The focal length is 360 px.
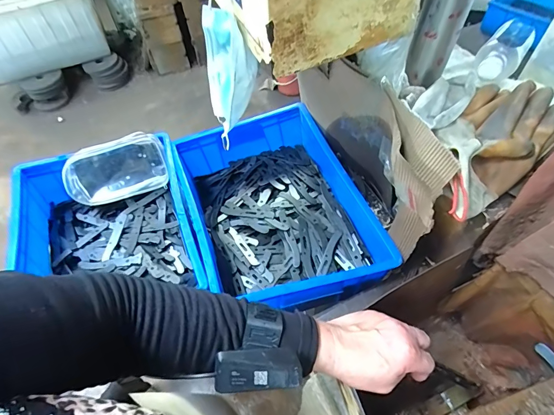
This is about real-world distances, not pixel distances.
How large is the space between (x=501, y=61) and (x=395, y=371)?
18.70 inches

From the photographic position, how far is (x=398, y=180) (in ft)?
1.672

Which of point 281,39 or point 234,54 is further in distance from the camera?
point 234,54

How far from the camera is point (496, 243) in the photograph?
48.5cm

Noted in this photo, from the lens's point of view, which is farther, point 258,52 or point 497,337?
point 497,337

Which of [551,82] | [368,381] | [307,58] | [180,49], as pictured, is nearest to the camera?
[368,381]

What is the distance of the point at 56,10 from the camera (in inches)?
62.16

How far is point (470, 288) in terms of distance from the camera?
48.4 centimetres

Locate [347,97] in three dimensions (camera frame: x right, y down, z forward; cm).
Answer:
(11.8, -18.4, 59.4)

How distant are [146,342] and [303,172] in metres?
0.539

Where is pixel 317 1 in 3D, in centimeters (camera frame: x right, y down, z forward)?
(4.1, -20.8, 36.0)

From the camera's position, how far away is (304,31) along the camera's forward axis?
1.245 ft

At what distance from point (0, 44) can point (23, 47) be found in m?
0.092

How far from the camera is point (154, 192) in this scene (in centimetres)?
76.0

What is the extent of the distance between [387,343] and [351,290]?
246 mm

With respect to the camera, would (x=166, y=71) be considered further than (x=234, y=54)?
Yes

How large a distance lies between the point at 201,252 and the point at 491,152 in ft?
1.463

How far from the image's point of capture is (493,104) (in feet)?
1.607

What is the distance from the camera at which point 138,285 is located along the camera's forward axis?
0.314 m

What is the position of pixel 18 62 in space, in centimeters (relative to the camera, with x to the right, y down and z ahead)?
(-127.5, -71.8, 176.1)

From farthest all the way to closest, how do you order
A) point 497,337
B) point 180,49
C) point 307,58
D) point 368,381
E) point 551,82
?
1. point 180,49
2. point 551,82
3. point 497,337
4. point 307,58
5. point 368,381

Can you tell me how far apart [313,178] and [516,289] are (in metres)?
0.419

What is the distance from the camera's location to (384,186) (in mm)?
655
